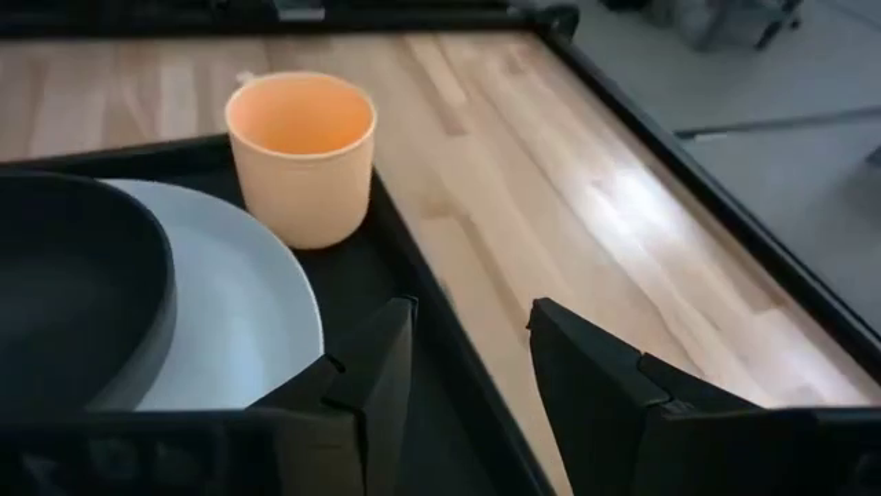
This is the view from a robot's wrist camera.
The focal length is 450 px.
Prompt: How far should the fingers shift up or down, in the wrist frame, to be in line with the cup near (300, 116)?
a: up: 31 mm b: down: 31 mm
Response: a: up: 31 mm

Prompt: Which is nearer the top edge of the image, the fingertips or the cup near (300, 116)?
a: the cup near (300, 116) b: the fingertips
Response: a: the cup near (300, 116)

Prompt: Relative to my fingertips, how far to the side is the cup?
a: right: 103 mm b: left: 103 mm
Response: b: left: 103 mm

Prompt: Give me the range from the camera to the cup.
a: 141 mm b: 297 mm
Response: b: 297 mm

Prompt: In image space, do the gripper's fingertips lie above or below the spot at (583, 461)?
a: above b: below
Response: a: above

